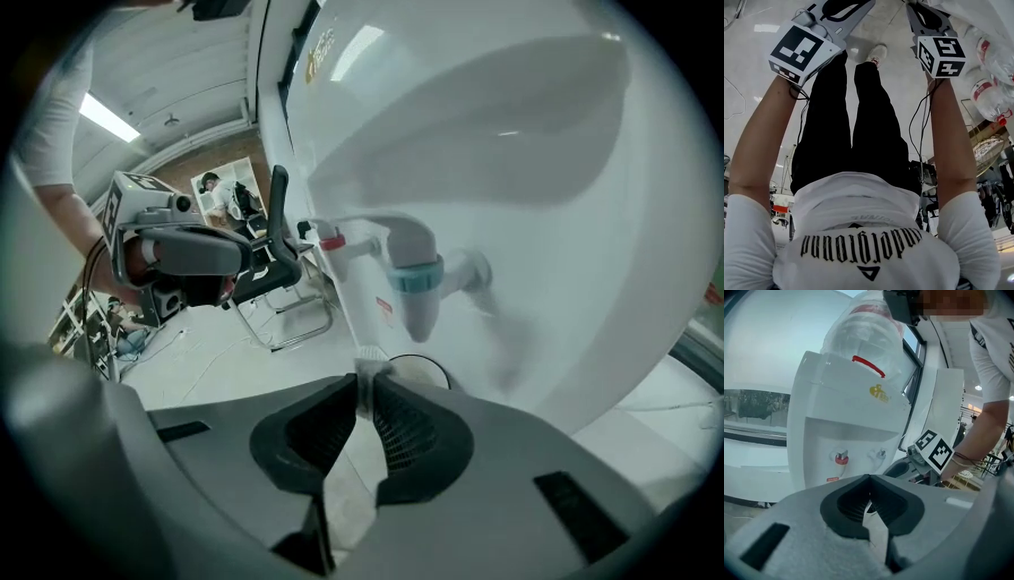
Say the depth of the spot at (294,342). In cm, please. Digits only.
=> 102
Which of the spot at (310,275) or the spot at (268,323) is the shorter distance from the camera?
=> spot at (268,323)
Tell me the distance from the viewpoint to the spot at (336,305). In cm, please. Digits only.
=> 128
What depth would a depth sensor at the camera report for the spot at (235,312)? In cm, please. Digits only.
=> 80
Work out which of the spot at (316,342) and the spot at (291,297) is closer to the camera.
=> spot at (316,342)
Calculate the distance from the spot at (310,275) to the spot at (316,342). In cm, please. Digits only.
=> 106
